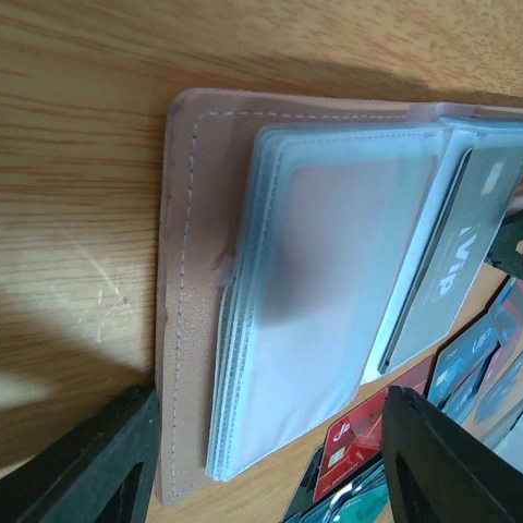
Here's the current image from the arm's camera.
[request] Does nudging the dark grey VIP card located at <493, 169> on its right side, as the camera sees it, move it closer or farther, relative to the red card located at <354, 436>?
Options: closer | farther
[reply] closer
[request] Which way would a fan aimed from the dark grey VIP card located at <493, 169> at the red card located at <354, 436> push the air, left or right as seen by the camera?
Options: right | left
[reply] left
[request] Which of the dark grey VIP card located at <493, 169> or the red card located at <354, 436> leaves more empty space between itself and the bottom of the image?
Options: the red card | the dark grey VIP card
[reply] the dark grey VIP card
